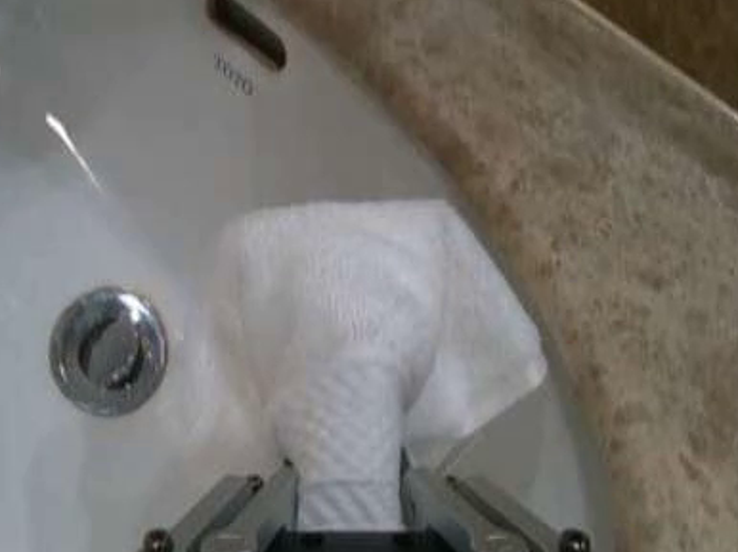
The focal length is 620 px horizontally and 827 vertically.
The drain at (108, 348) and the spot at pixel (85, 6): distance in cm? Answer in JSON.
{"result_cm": 14.1}
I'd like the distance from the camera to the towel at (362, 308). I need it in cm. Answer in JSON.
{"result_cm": 18.7}
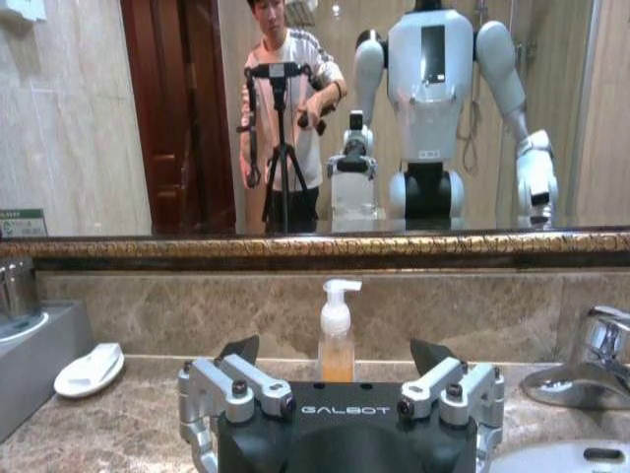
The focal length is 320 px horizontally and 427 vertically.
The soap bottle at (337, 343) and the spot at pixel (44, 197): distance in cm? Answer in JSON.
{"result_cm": 79.1}
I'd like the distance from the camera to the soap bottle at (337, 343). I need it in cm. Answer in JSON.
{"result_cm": 43.2}
